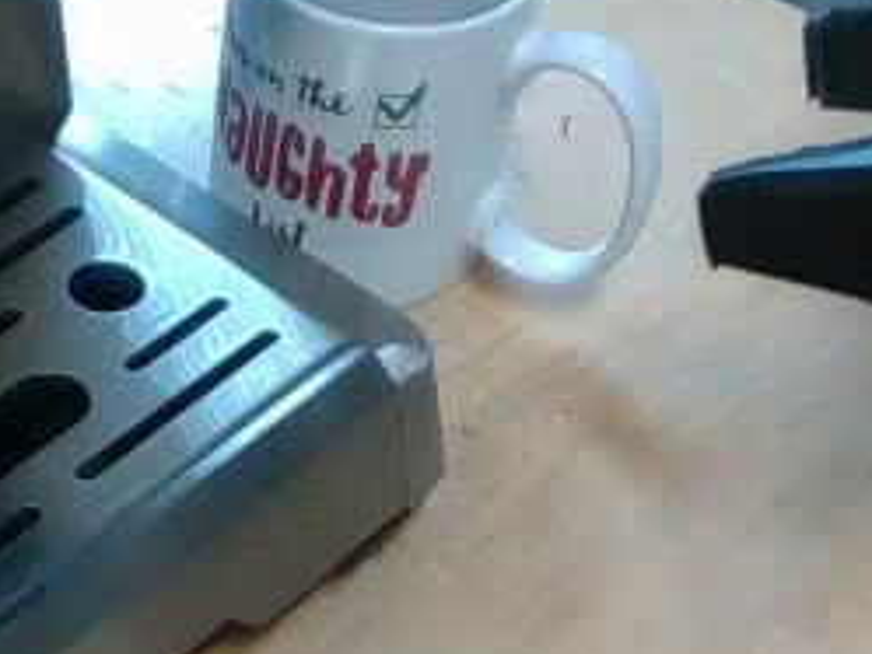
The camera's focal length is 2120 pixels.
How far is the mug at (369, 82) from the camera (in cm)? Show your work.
Physical size ≈ 10.8 cm
Edges: (218, 82), (646, 82)
Size in the image = 646 − 218 = 428 px
Distance from the camera = focal length × physical size / size in the image = 2120 × 10.8 / 428 = 53.5 cm
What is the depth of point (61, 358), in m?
0.484
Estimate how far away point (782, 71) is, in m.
0.675
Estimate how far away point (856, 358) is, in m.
0.582
